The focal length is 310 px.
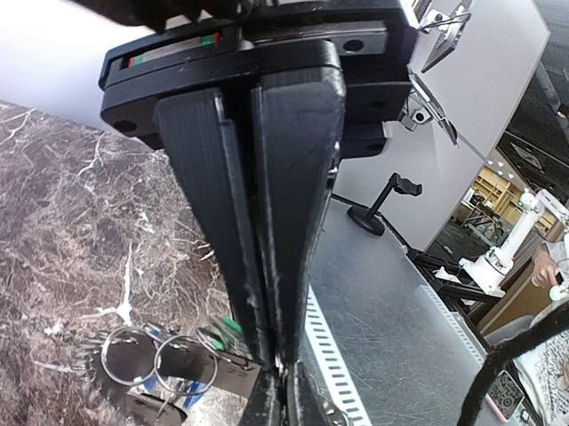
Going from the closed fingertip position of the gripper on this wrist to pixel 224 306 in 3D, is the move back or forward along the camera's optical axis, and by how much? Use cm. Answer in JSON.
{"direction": "forward", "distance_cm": 22.4}

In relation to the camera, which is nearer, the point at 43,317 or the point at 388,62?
the point at 388,62

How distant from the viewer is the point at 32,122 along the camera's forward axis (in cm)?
41.6

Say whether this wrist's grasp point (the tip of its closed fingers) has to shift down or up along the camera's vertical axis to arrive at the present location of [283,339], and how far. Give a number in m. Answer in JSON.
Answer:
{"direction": "up", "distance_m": 0.017}

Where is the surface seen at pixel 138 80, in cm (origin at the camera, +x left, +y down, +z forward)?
(4.1, -3.9, 7.7)

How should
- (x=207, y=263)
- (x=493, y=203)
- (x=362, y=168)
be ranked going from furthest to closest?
(x=493, y=203), (x=362, y=168), (x=207, y=263)

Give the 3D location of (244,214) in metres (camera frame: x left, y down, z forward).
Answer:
(0.008, 0.000, 0.078)

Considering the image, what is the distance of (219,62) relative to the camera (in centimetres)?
7.3

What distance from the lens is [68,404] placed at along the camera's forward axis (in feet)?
0.49

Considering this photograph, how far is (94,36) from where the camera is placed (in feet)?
1.58

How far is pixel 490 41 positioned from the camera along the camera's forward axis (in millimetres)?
863

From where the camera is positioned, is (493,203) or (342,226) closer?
(342,226)

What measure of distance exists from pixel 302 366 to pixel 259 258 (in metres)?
0.04

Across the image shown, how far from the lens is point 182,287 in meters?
0.31

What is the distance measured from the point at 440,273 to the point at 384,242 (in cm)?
17.9

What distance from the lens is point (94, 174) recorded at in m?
0.40

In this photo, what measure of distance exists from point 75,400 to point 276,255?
0.20m

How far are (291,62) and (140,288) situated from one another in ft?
0.90

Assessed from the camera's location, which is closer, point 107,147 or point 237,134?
point 237,134

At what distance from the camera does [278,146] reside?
72mm

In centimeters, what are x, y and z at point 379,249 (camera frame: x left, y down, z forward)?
(-23.3, 8.1, 66.9)

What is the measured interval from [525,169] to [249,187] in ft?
23.24

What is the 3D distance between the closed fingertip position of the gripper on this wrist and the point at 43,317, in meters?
0.22

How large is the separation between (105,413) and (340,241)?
51.6 cm

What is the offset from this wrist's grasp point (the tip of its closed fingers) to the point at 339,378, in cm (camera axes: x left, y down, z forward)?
(-6.4, 12.3, 19.9)

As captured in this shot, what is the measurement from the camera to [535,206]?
0.65 m

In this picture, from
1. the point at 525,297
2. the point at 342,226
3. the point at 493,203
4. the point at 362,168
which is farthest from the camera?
the point at 493,203
